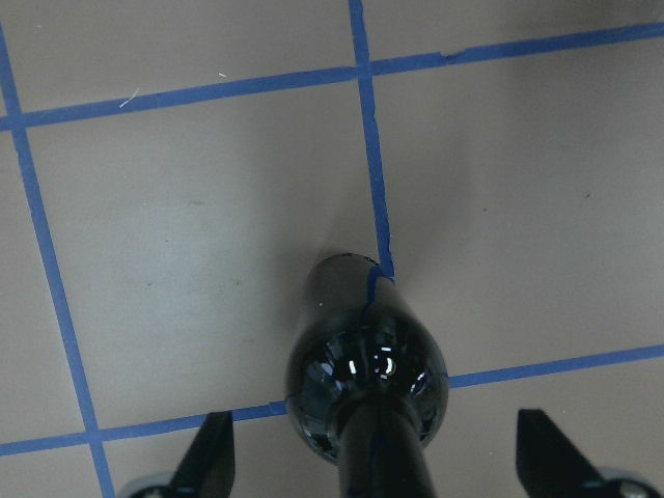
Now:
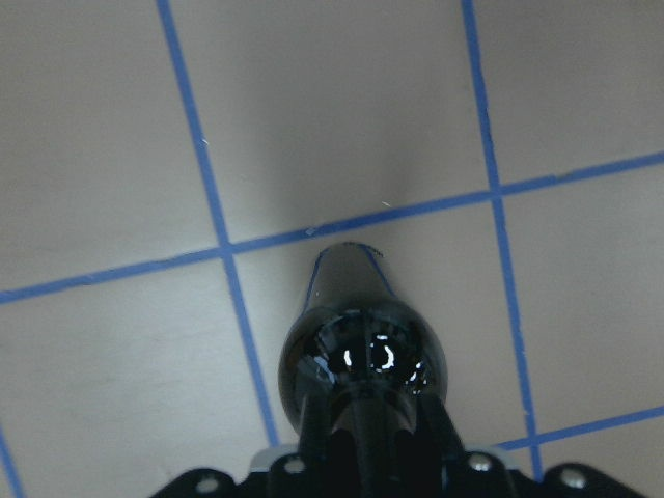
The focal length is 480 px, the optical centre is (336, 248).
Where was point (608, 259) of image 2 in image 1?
[506, 169]
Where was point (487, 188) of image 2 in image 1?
[353, 63]
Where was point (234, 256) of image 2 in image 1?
[27, 129]
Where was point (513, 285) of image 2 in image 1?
[383, 194]
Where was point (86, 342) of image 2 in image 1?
out of view
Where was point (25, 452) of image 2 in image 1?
out of view
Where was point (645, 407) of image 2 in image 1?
[547, 361]
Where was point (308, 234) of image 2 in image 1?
[120, 108]
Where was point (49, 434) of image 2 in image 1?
out of view
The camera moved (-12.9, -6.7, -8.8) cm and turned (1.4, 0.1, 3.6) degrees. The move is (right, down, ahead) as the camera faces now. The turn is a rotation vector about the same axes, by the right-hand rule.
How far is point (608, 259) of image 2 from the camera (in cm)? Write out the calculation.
In image 1: (506, 169)
Lens distortion: small
With the camera's turn undone = (506, 169) rotated by (-1.4, -0.1, -3.6) degrees = (499, 171)
Shift in x = 499 − 608 = -109 px
Pixels from centre = 499 − 336 = 163 px
Depth = (focal length × move right − pixels from centre × move ahead) / shift = (480 × (-12.9) − 163 × (-8.8)) / (-109) = (-6192 − (-1434.4)) / (-109) = -4757.6 / (-109) = 43.6 cm
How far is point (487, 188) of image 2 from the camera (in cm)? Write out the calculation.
In image 1: (353, 63)
Lens distortion: small
With the camera's turn undone = (353, 63) rotated by (-1.4, -0.1, -3.6) degrees = (341, 76)
Shift in x = 341 − 487 = -146 px
Pixels from centre = 341 − 336 = 5 px
Depth = (focal length × move right − pixels from centre × move ahead) / shift = (480 × (-12.9) − 5 × (-8.8)) / (-146) = (-6192 − (-44)) / (-146) = -6148 / (-146) = 42.1 cm
